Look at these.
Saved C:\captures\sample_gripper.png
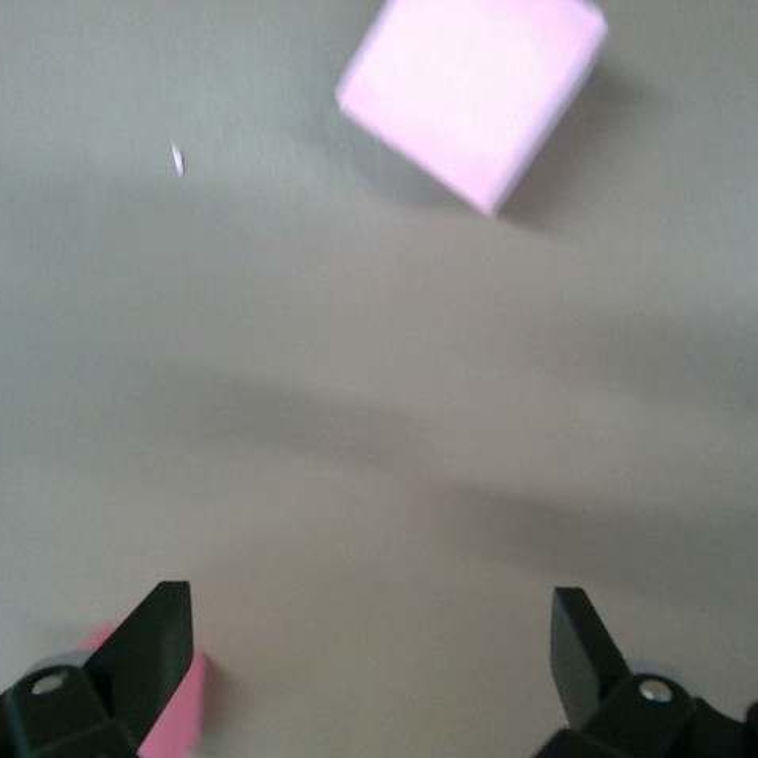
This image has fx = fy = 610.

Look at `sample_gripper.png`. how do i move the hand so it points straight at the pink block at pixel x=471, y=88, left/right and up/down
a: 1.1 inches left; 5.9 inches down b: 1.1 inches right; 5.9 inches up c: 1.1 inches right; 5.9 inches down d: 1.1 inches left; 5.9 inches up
b
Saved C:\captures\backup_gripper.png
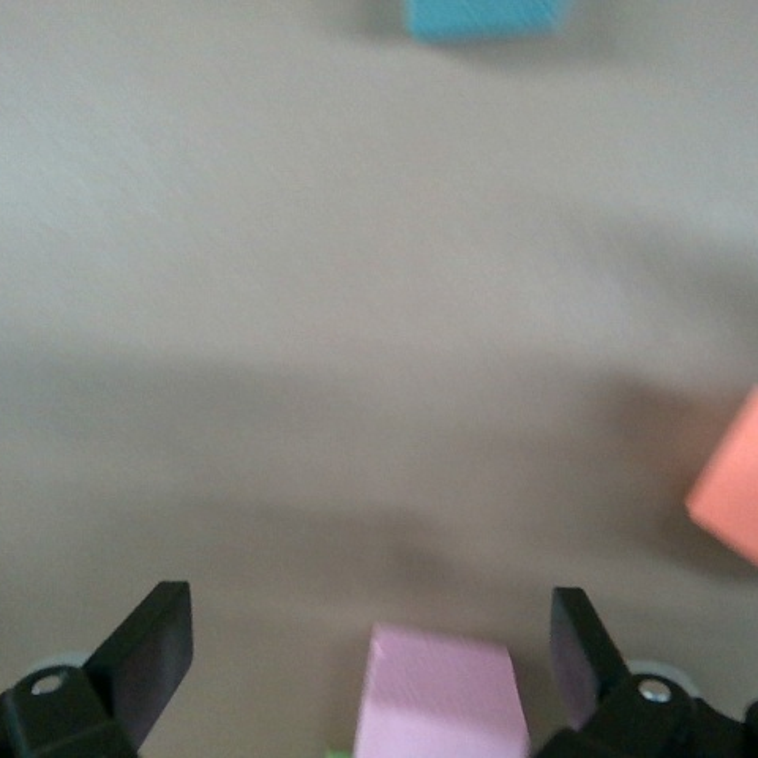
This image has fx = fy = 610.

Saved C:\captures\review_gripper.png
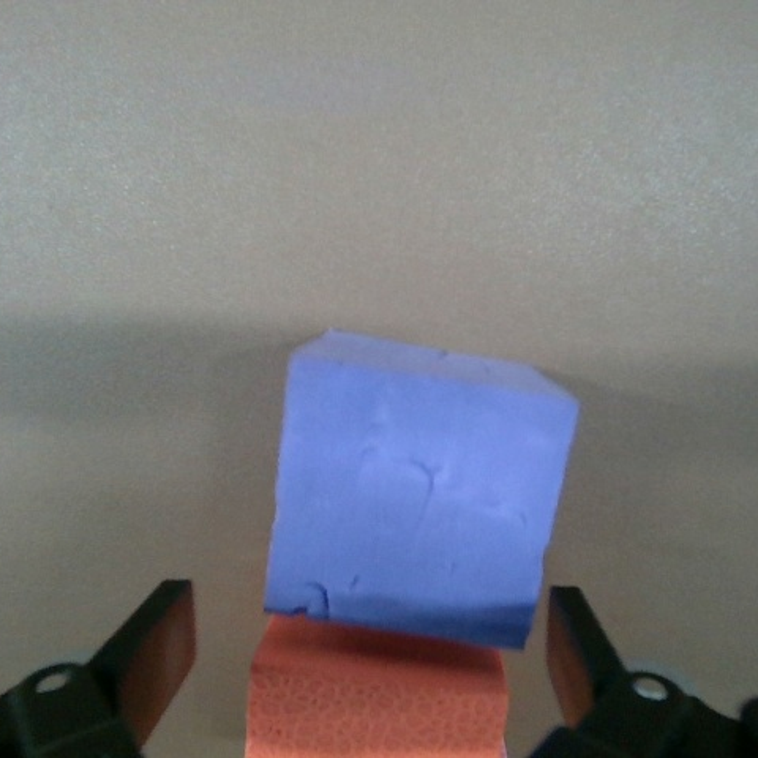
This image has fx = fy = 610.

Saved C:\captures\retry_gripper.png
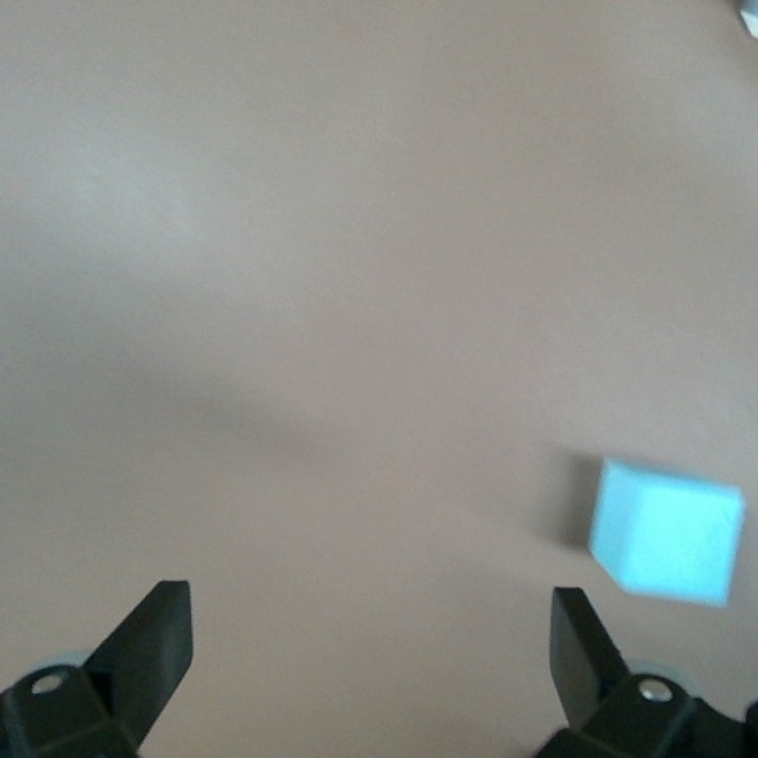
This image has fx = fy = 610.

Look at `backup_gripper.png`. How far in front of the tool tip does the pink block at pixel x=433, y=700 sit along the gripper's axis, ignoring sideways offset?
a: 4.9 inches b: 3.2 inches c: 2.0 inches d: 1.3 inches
c
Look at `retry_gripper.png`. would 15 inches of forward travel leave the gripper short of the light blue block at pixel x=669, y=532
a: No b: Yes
a
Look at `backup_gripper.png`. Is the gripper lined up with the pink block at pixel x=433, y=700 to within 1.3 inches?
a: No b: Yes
a
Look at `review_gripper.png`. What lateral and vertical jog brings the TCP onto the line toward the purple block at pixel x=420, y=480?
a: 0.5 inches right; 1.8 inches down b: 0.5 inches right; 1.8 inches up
b
